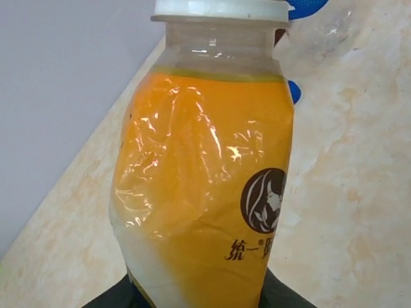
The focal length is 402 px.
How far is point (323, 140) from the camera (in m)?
0.37
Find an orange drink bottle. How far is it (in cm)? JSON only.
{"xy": [209, 194], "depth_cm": 7.9}
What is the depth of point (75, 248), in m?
0.56
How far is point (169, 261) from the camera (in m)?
0.08
